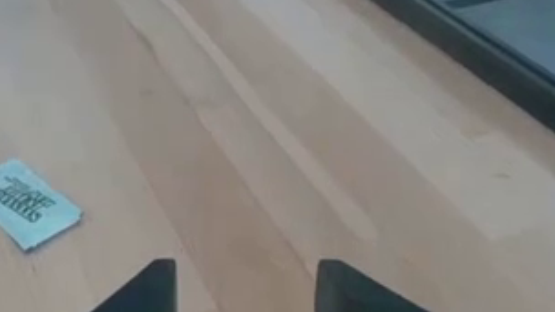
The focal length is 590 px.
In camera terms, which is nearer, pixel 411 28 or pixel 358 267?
pixel 358 267

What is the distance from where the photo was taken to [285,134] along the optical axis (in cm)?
36.0

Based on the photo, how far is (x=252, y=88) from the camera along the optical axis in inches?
15.42

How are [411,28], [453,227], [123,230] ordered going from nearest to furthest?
[123,230]
[453,227]
[411,28]

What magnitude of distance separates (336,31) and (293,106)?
106mm

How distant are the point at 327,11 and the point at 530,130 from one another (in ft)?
0.59

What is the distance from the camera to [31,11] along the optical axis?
44.0 cm

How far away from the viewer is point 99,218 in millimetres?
289

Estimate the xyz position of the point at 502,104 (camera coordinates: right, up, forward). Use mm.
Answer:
(144, 32, 410)

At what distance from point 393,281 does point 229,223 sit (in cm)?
8.3

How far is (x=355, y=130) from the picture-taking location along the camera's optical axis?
37.1cm

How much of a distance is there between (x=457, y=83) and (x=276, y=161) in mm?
157

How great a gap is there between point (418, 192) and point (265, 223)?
0.291 ft

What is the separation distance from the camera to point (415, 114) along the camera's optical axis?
0.39 m

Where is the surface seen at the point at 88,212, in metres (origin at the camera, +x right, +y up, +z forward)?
(-0.096, -0.028, 0.291)

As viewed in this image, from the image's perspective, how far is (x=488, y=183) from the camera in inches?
13.68

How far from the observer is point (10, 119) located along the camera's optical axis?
1.114ft

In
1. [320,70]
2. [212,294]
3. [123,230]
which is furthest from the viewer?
[320,70]

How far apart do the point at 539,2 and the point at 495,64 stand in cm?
266.8

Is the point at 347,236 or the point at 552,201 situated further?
the point at 552,201

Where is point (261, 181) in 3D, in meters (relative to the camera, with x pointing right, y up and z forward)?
(-0.009, -0.014, 0.324)

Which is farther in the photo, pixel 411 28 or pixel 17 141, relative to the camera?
pixel 411 28

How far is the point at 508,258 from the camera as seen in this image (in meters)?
0.30
